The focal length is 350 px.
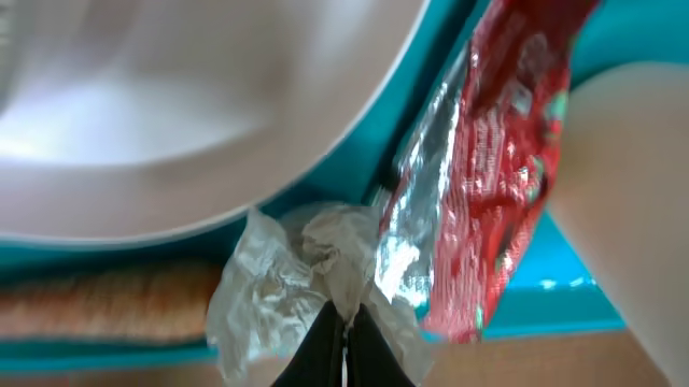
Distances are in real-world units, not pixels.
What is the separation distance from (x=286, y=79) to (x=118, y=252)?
0.094 m

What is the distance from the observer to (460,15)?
10.1 cm

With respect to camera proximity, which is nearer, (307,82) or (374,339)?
(374,339)

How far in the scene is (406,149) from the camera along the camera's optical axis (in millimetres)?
105

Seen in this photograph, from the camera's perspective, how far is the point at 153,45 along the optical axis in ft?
0.310

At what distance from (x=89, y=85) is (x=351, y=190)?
86 mm

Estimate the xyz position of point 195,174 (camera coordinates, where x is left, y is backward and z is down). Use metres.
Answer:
(0.046, -0.107, -0.006)

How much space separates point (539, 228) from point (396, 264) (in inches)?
3.00

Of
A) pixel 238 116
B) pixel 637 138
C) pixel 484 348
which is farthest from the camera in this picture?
pixel 484 348

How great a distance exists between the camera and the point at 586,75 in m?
0.115

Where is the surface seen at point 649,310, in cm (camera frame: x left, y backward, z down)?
(-6.6, -7.6, 2.5)

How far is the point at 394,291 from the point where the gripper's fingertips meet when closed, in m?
0.028

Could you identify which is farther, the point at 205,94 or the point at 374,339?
the point at 205,94

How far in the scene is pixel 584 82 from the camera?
0.378ft

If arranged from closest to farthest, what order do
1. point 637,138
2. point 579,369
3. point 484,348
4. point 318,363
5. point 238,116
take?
point 318,363
point 637,138
point 238,116
point 484,348
point 579,369

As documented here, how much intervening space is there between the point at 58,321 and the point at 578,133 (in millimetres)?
177

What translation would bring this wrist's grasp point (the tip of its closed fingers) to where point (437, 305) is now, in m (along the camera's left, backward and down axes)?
(-0.032, -0.021, 0.003)

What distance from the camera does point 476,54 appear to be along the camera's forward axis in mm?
87

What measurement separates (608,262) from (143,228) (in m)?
0.127

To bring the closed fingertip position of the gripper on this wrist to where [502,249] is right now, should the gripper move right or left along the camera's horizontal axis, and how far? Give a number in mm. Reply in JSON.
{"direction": "right", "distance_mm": 50}

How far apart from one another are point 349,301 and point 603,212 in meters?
0.070

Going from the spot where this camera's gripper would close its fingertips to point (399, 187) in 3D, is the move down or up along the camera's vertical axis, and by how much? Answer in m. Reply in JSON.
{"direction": "up", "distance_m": 0.036}

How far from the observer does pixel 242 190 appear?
10.2 cm

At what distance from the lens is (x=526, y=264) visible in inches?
6.35

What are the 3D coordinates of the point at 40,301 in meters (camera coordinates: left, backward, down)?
(0.103, -0.117, 0.036)

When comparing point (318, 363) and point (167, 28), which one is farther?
point (167, 28)

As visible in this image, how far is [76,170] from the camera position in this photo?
0.347ft
